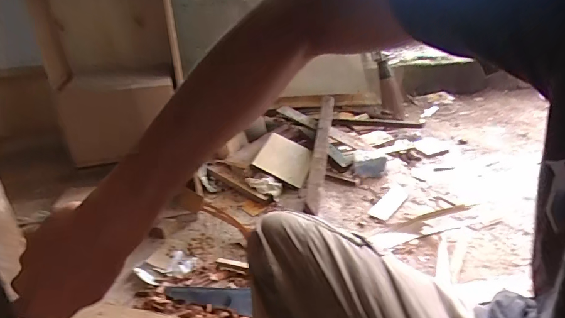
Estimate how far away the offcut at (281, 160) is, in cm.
147.0
